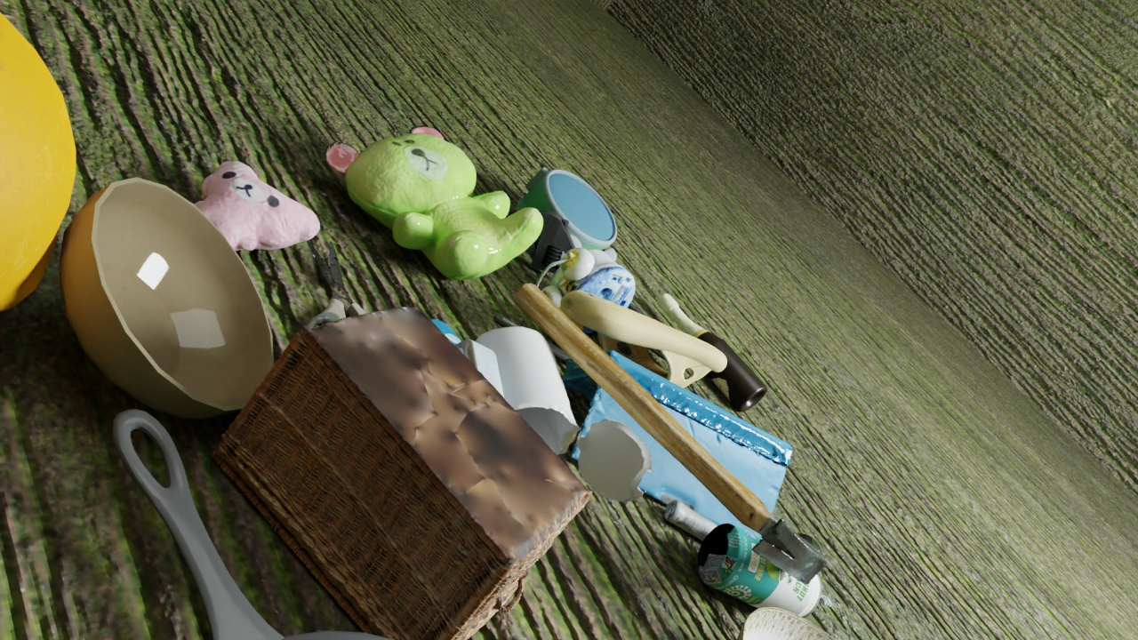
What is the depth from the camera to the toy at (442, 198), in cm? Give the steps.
Edge pixels: (334, 144), (494, 271)
True size across the line of sight ≈ 20.8 cm
Size in pixels = √((494 - 334)² + (271 - 144)²) = 204 px
Focal length ≈ 820 px
Distance from the camera = focal length · true size / size in pixels = 820 · 20.8 / 204 = 83.6 cm
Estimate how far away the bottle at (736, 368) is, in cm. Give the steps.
Edge pixels: (665, 293), (754, 404)
True size across the line of sight ≈ 18.2 cm
Size in pixels = √((754 - 665)² + (404 - 293)²) = 142 px
Distance from the camera = focal length · true size / size in pixels = 820 · 18.2 / 142 = 105.1 cm
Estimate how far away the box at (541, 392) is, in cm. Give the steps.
Edge pixels: (485, 332), (642, 495)
True size across the line of sight ≈ 18.3 cm
Size in pixels = √((642 - 485)² + (495 - 332)²) = 226 px
Distance from the camera = focal length · true size / size in pixels = 820 · 18.3 / 226 = 66.4 cm
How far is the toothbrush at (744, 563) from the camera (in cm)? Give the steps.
Edge pixels: (667, 521), (832, 601)
True size across the line of sight ≈ 16.7 cm
Size in pixels = √((832 - 667)² + (601 - 521)²) = 183 px
Distance from the camera = focal length · true size / size in pixels = 820 · 16.7 / 183 = 74.8 cm
